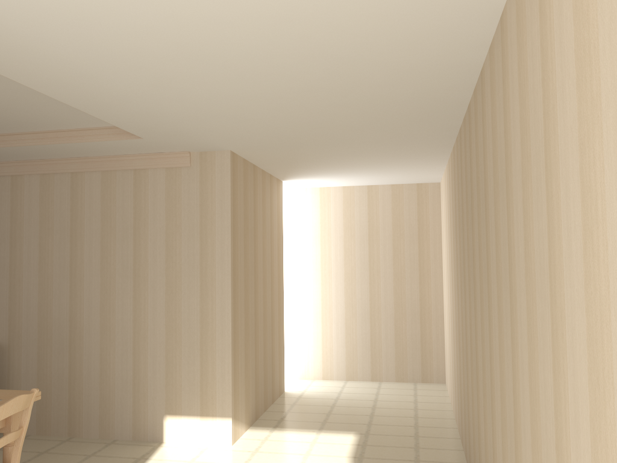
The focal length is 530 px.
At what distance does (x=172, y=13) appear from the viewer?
2063 millimetres

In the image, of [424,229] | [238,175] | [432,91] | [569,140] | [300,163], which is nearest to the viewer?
[569,140]

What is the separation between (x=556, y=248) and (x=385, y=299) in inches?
215

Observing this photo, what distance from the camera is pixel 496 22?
85.6 inches

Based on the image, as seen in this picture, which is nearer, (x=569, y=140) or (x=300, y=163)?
(x=569, y=140)

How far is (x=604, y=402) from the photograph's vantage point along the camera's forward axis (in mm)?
1061

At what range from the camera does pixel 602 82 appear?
3.37 feet

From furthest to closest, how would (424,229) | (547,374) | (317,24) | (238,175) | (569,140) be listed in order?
(424,229) > (238,175) > (317,24) > (547,374) > (569,140)

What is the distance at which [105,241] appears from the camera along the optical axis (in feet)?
15.7

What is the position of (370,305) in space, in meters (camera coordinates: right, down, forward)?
(0.79, 0.94, 6.81)

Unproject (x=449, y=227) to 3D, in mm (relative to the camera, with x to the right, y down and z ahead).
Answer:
(1388, -38, 5249)

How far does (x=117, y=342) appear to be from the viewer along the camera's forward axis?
471 cm

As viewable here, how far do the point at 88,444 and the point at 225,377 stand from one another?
4.31 feet

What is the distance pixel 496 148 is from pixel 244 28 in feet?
3.87

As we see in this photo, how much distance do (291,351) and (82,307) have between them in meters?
2.96

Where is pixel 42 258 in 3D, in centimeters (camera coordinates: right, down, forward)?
(-244, 25, 490)

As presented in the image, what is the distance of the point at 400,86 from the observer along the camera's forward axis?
2969 mm

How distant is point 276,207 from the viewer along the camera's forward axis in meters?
6.12

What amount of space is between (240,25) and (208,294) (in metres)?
2.82

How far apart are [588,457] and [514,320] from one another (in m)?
0.86

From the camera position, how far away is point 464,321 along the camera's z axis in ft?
12.9

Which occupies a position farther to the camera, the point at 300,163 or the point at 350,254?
the point at 350,254

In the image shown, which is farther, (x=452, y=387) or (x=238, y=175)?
(x=452, y=387)
